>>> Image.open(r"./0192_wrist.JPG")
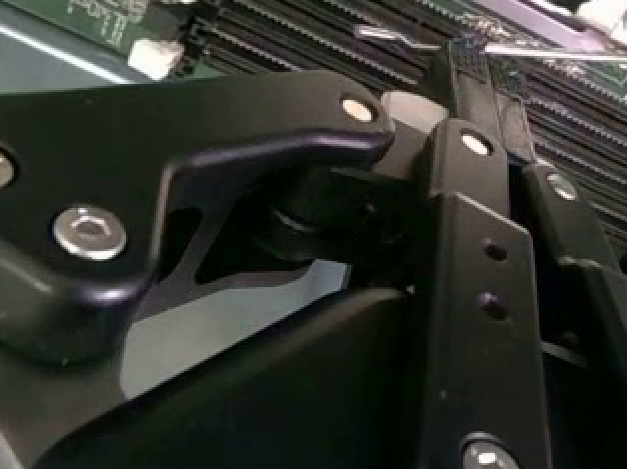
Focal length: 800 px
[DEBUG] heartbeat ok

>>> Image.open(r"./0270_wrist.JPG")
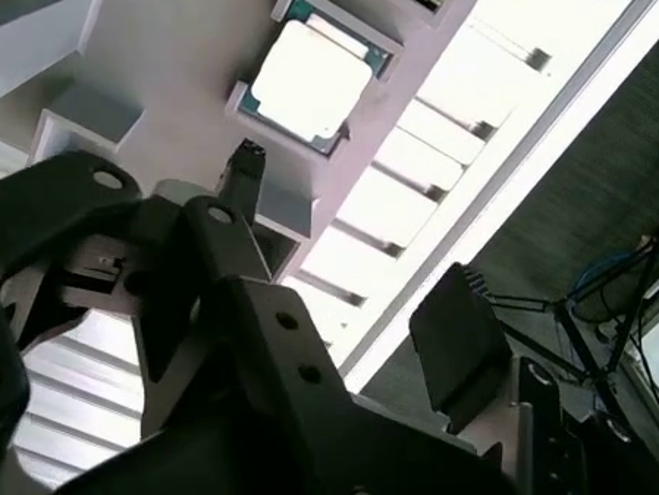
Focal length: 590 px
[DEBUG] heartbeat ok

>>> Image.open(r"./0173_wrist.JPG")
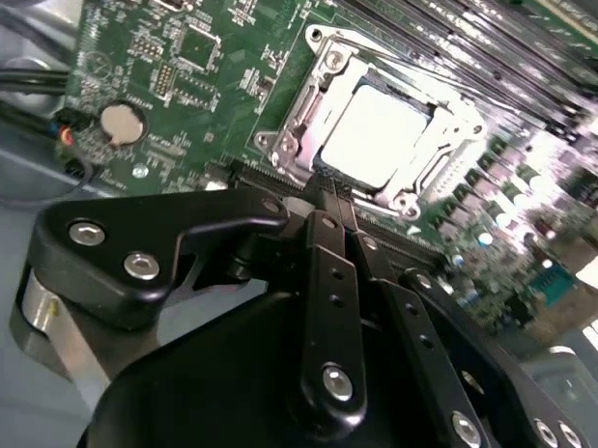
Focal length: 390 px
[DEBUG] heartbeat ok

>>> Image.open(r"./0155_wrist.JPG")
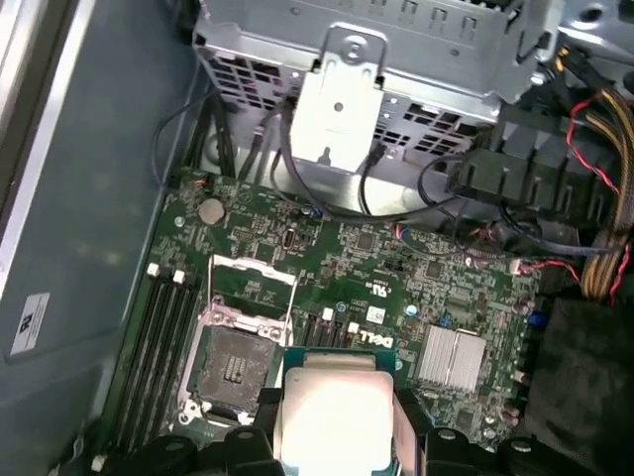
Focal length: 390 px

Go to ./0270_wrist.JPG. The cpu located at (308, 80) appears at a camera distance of 26 cm.
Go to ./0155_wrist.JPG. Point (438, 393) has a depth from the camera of 30 cm.
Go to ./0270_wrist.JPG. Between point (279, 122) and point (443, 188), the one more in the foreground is point (279, 122).
